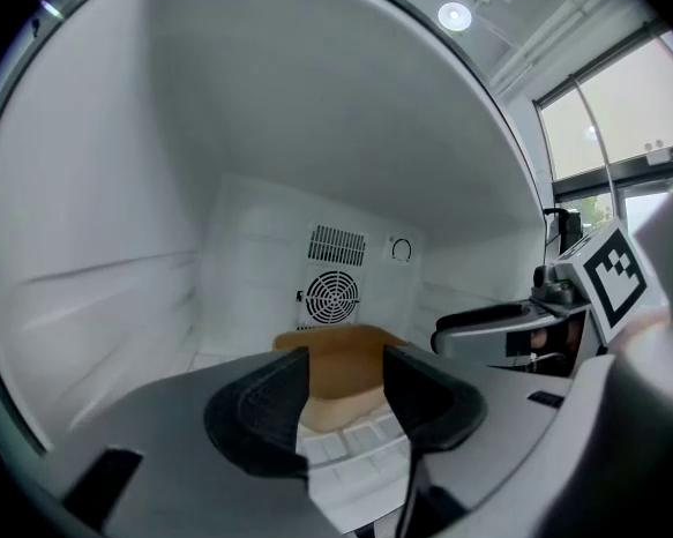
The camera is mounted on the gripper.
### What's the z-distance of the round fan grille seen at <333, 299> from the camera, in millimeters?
244 millimeters

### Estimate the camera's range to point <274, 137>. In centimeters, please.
10.6 centimeters

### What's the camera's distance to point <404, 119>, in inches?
2.8 inches

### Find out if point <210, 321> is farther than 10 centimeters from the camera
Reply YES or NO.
YES

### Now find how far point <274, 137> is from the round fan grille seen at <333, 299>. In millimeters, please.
200 millimeters

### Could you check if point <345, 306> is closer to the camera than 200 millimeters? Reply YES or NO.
NO

